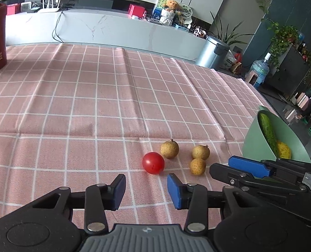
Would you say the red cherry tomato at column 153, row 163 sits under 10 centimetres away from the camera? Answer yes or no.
No.
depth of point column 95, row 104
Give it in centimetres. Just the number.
26.8
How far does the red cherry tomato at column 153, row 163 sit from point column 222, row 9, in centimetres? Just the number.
223.3
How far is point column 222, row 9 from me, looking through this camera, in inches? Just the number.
64.0
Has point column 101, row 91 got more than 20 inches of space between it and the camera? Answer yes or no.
No.
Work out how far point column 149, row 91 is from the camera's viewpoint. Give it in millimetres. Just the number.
348
